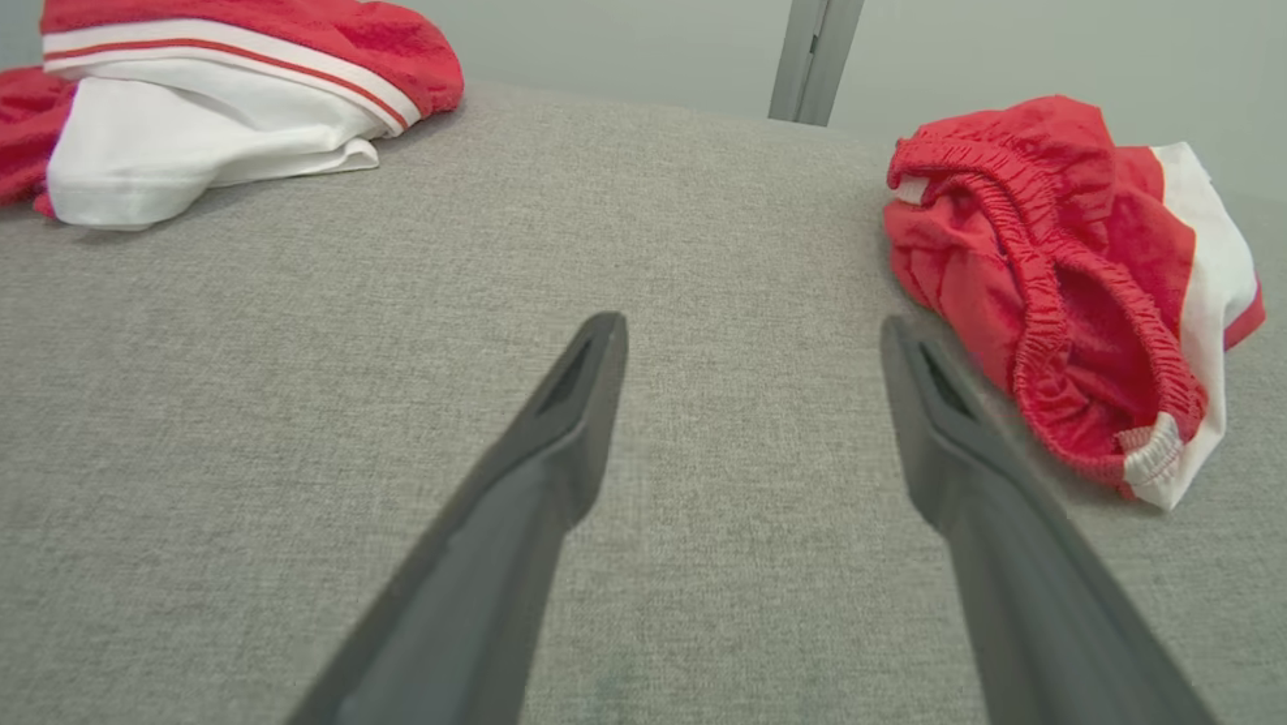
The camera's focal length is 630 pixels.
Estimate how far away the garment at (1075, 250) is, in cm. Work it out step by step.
Actual size ≈ 15.7 cm
Edges: (956, 117), (1225, 417)
Size in pixels = √((1225 − 956)² + (417 − 117)²) = 403 px
Distance from the camera = focal length × actual size / size in pixels = 630 × 15.7 / 403 = 24.5 cm
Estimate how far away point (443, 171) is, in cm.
30.0
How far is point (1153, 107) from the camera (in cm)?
79.9
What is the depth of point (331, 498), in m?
0.170
